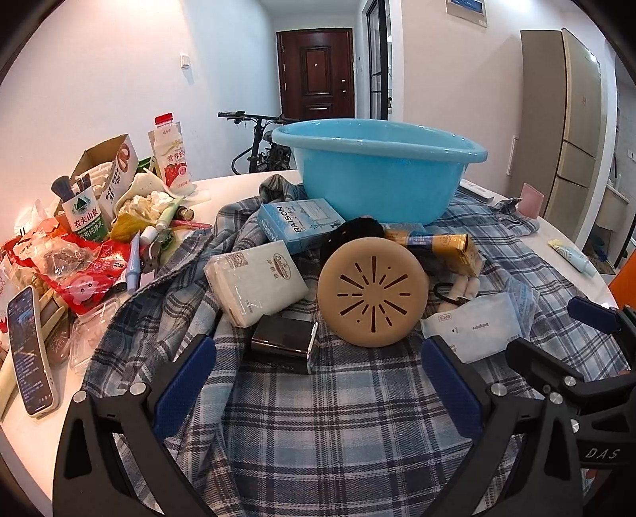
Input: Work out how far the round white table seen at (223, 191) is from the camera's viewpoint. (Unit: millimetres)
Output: 460 millimeters.
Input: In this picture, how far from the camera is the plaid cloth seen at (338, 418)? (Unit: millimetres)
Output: 134 millimeters.
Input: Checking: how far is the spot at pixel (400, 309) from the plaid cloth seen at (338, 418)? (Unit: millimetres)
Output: 86 millimeters.
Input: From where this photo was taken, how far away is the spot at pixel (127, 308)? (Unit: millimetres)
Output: 164 millimeters.
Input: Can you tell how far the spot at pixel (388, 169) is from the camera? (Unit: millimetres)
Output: 217 millimeters.
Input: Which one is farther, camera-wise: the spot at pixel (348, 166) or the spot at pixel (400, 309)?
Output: The spot at pixel (348, 166).
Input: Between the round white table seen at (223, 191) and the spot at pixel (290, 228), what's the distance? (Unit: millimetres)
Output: 310 millimeters.
